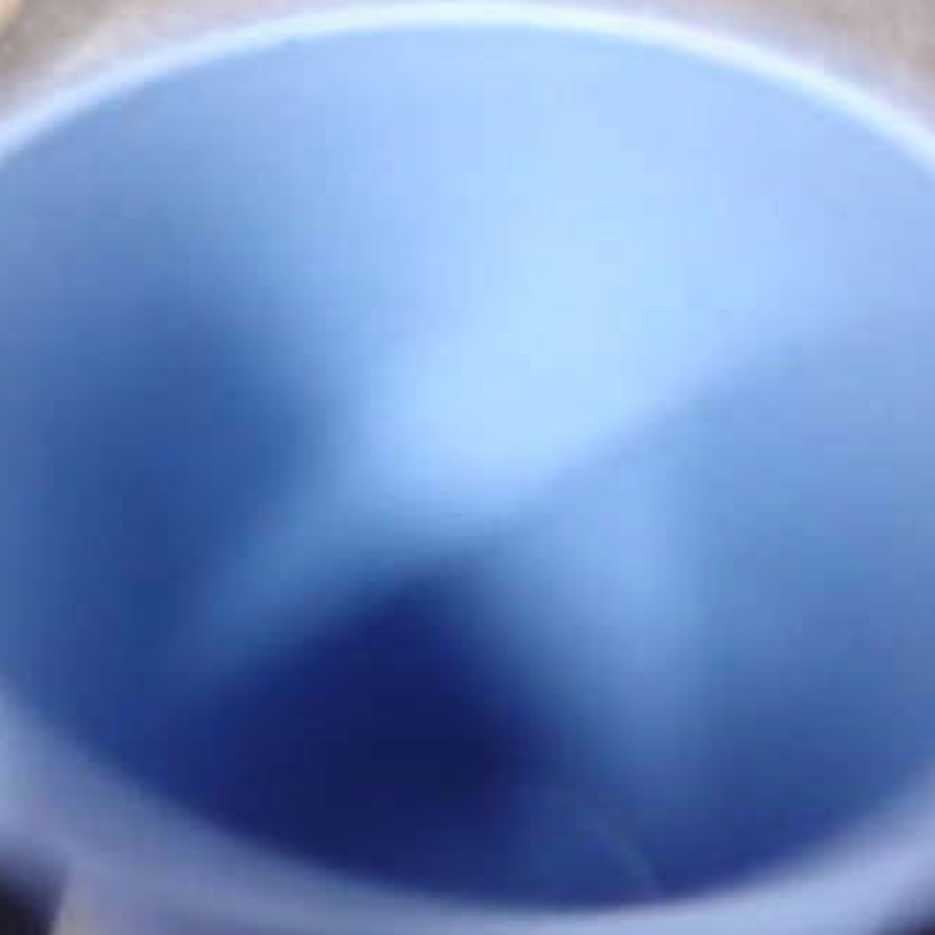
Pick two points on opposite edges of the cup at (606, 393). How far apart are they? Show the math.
Real size ~ 7.2 cm
Opposite edges: (84, 900), (904, 106)
Apparent size = sqrt((904 - 84)**2 + (900 - 106)**2) = 1141 px
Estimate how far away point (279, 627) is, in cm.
13.3
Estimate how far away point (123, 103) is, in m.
0.096
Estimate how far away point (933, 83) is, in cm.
26.0
